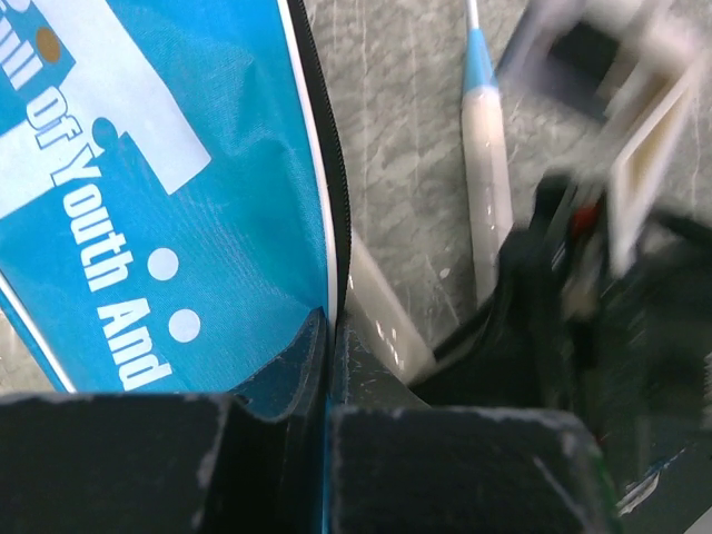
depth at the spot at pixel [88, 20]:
18.0 cm
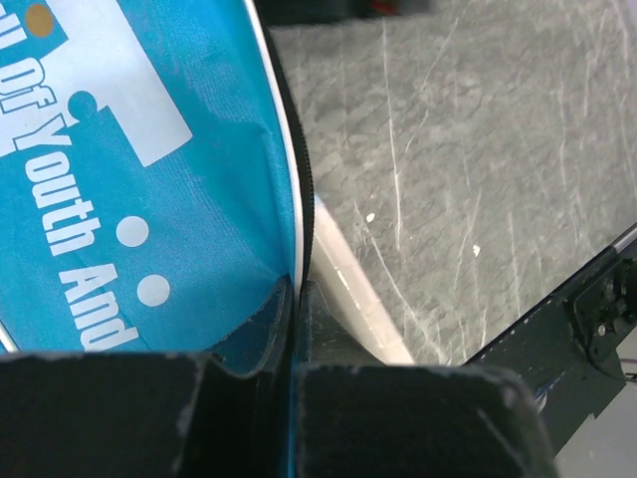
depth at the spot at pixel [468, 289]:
31.1 cm
